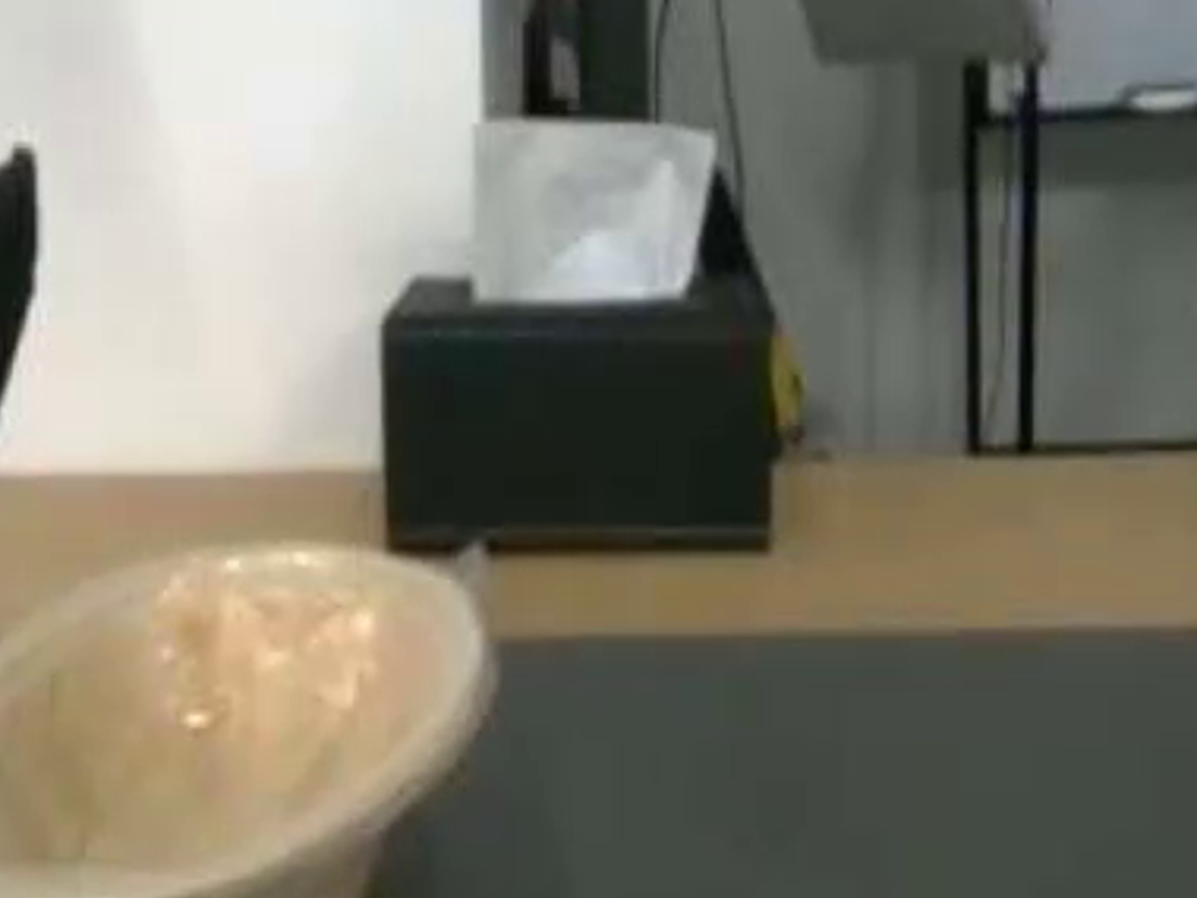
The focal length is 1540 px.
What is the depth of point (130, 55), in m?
0.930
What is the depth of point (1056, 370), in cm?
290.8
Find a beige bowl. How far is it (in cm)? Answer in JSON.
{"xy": [162, 789], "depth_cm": 48.6}
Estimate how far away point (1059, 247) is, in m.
2.896
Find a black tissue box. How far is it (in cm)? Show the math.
Position in the image: (552, 426)
Opposite edges: (385, 414), (773, 414)
Apparent span = 773 - 385 = 388 px
Actual span ~ 19.5 cm
Depth = focal length * actual span / apparent span = 1540 * 19.5 / 388 = 77.4 cm
